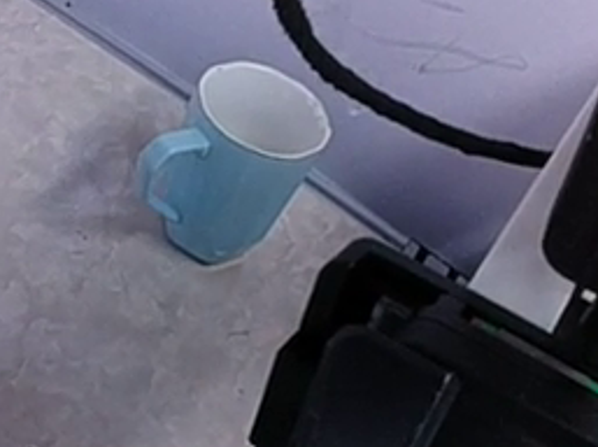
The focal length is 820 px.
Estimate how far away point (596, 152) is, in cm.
9.6
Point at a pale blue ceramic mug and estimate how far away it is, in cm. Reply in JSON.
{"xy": [222, 178], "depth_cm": 46.0}
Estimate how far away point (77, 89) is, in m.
0.581
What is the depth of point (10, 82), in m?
0.558
